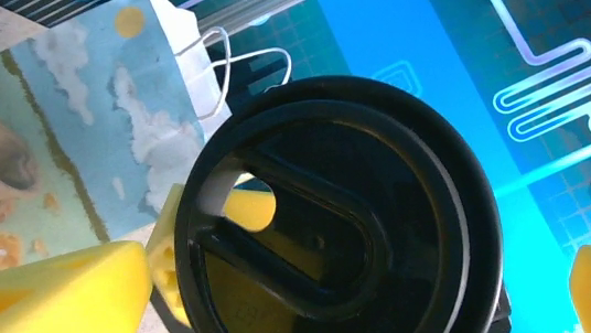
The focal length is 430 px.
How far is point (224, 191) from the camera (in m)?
0.115
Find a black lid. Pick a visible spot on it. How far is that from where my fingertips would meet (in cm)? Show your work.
Where the fingertips would meet: at (358, 265), depth ≈ 9.3 cm
Black lid: at (371, 257), depth ≈ 9.9 cm
Forward = object depth - fingertip depth = 9.9 - 9.3 = 0.6 cm
Right of the fingertips ≈ 0.3 cm
Down from the fingertips ≈ 0.0 cm
Distance = √(forward² + right² + down²) = √(0.6² + 0.3² + 0.0²) = 0.7 cm
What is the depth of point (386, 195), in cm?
10.0
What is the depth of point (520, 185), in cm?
72.5
